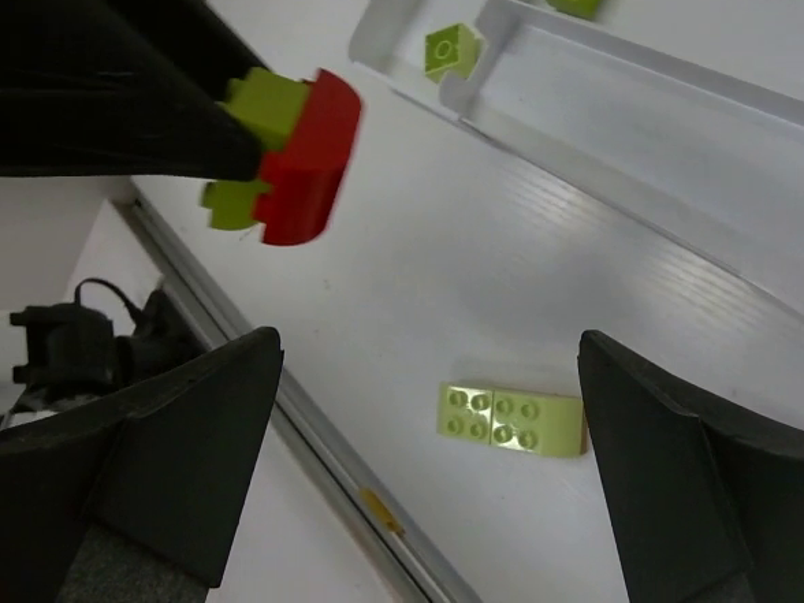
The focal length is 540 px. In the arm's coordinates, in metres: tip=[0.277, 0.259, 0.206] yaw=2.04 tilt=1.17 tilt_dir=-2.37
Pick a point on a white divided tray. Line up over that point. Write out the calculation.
White divided tray: at (707, 110)
Spot straight below the gripper: (628, 362)
Error right in the image ≈ 0.054 m
Error up in the image ≈ 0.134 m
Image right, in the arm's axes = (cos(yaw), sin(yaw)) = (cos(2.04), sin(2.04)) = (-0.452, 0.892)
Image up, in the arm's axes = (-sin(yaw), cos(yaw)) = (-0.892, -0.452)
Move = error right · image right + error up · image up = 0.054 · (-0.452, 0.892) + 0.134 · (-0.892, -0.452) = (-0.144, -0.012) m
Target = tip + move = (0.277, 0.259) + (-0.144, -0.012) = (0.133, 0.247) m
Distance to move = √((-0.144)² + (-0.012)²) = 0.144 m
Lined up to begin with (within 0.02 m)? 0.144 ≥ 0.02, so no
